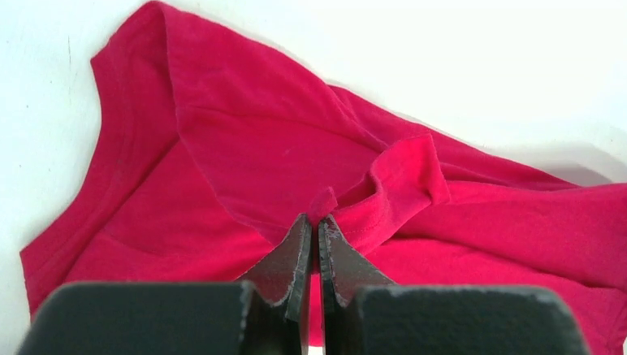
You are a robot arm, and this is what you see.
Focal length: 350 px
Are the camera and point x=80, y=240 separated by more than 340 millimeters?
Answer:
no
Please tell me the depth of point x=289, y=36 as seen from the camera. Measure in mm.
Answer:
281 millimeters
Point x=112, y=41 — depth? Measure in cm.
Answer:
24.2 centimeters
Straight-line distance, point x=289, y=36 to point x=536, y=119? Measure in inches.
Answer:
10.7 inches
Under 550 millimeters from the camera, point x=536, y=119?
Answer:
yes
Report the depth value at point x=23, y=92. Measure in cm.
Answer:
23.7 centimeters
